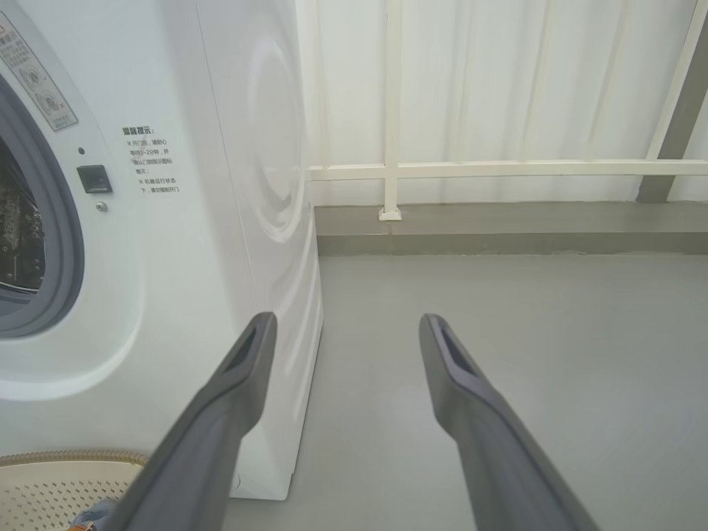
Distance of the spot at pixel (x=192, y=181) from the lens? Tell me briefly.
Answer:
The camera sees the spot at pixel (x=192, y=181) at a depth of 26.0 cm.
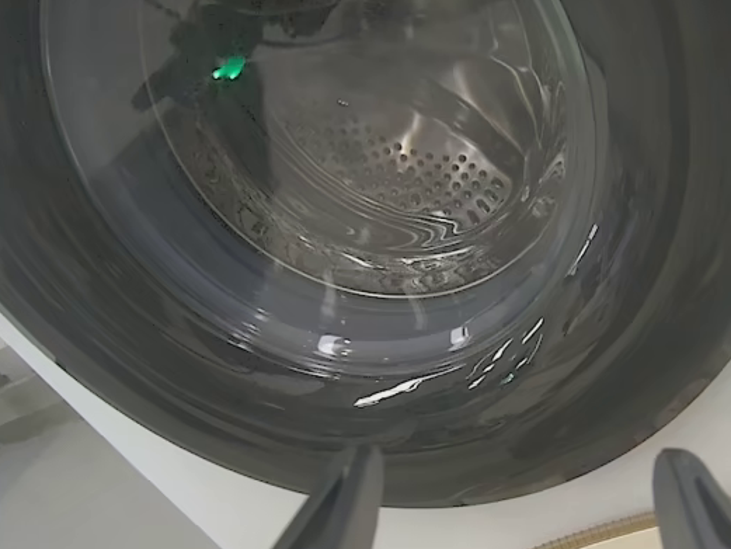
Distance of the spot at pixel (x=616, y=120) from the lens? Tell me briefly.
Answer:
The camera sees the spot at pixel (x=616, y=120) at a depth of 32.6 cm.
